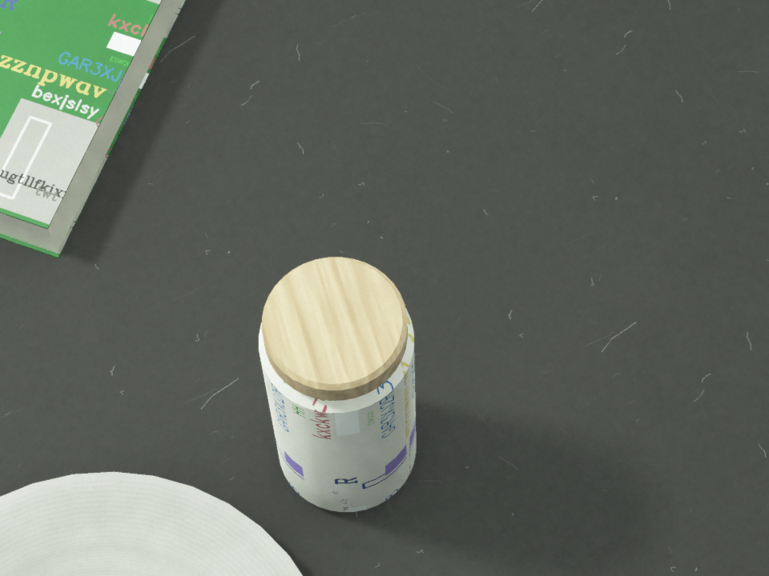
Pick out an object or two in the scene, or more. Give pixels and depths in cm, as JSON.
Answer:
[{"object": "jar", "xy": [340, 382], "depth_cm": 85.3}]

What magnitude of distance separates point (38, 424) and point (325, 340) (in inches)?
8.19

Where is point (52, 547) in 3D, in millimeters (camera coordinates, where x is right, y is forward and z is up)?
(-151, 974, -118)

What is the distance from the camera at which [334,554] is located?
980 millimetres

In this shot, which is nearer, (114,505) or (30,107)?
(114,505)

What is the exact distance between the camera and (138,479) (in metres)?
0.980

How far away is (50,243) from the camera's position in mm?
1037

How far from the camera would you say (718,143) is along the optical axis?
1.065 m

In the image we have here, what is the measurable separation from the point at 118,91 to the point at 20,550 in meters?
0.233

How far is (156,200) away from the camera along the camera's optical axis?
105.8cm

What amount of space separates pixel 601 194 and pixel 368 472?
0.673ft

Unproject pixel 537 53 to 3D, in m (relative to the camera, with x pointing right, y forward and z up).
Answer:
(0.078, 1.089, 0.119)

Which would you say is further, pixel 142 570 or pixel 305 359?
pixel 142 570

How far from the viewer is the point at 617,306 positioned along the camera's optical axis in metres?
1.029

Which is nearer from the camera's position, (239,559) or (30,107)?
(239,559)

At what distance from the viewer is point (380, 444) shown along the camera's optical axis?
3.006 feet

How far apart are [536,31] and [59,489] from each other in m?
0.337

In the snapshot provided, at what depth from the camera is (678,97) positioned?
107.6cm
